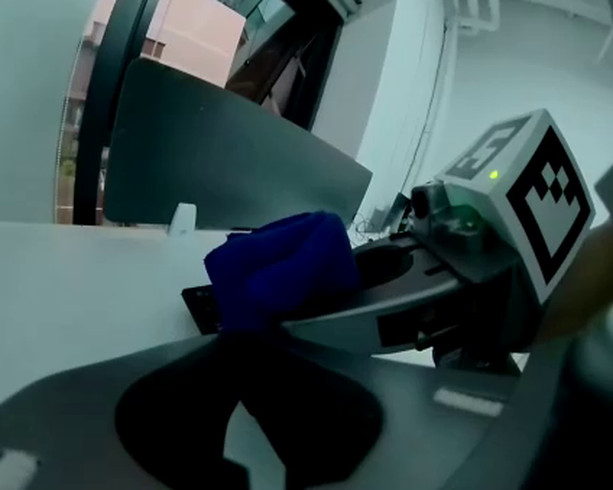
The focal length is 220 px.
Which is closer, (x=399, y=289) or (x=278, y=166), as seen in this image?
(x=399, y=289)

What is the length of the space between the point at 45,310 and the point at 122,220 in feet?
0.56

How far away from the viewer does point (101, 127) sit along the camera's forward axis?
0.30 metres

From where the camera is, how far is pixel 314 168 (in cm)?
51.6

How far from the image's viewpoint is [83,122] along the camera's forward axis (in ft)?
0.87

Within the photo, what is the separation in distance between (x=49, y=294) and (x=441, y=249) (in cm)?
31.9

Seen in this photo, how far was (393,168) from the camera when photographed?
128.7cm

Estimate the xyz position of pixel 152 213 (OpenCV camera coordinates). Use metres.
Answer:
(-0.228, -0.046, 0.269)

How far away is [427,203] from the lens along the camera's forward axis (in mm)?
144

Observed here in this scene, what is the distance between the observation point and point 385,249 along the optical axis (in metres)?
0.16

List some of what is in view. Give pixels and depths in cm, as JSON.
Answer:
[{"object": "cloth", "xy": [281, 269], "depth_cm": 10.3}]

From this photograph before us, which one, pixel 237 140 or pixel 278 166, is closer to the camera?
pixel 237 140

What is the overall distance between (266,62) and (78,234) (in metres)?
1.18

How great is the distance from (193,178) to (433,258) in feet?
1.05

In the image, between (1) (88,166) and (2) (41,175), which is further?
(1) (88,166)

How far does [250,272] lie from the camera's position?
0.11 meters

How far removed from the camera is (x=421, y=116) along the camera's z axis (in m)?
1.42

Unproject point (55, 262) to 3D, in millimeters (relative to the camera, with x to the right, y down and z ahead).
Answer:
(-271, 28, 140)
